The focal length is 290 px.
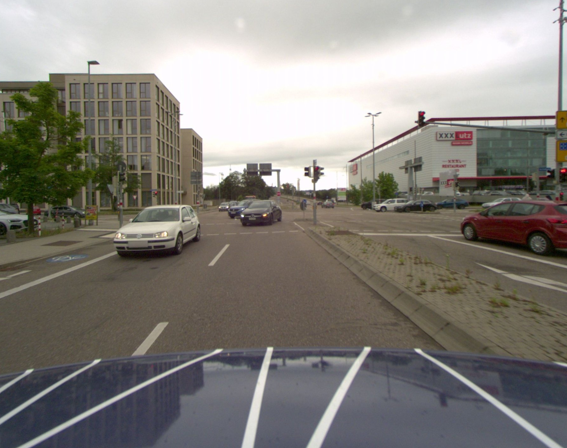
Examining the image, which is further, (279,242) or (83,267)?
(279,242)

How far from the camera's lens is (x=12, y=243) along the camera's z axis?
10366mm

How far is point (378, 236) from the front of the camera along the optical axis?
12081 millimetres

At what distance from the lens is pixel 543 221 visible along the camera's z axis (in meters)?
7.92

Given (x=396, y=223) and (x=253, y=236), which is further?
(x=396, y=223)

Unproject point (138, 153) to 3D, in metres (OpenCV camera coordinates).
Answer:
(-28.35, -13.63, 53.68)

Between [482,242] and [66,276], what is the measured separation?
515 inches

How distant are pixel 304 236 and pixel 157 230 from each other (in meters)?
5.93

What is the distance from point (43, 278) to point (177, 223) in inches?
136

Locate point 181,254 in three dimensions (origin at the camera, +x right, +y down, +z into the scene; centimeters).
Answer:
(-322, 93, 895)

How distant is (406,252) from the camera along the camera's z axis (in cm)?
872

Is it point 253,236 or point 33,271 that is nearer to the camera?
point 33,271

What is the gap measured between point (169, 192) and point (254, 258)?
199 ft

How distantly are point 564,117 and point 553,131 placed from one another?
82 centimetres

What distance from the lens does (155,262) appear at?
7.89m

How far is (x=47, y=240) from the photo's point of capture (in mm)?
11825

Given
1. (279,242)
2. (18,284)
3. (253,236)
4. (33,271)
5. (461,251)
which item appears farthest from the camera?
(253,236)

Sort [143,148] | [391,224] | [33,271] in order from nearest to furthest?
1. [33,271]
2. [391,224]
3. [143,148]

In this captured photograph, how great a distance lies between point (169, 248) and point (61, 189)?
1127 centimetres

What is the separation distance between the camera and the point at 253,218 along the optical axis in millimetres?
15752

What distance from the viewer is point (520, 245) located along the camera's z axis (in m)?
8.57

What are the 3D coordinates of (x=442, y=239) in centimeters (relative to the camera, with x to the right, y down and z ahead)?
(612, 56, 1156)

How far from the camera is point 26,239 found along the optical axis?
39.6ft
